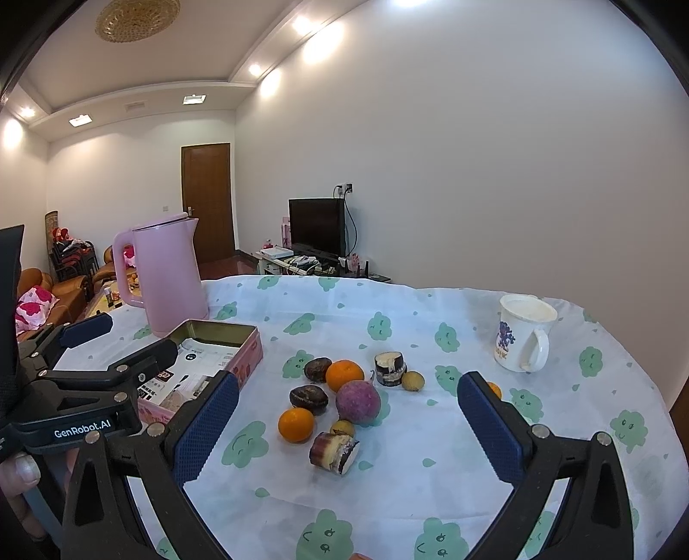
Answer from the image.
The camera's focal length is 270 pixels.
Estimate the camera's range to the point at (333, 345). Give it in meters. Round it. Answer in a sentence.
The point at (333, 345) sits 0.43 meters from the camera.
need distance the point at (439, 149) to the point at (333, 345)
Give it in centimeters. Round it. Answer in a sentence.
Between the point at (439, 149) and the point at (333, 345), the distance is 134 centimeters.
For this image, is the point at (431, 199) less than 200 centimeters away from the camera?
Yes
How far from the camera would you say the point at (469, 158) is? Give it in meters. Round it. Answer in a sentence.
The depth of the point at (469, 158) is 1.14 meters.
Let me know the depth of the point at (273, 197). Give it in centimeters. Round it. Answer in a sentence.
The distance from the camera to the point at (273, 197) is 287 centimeters.
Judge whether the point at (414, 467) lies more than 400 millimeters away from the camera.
No
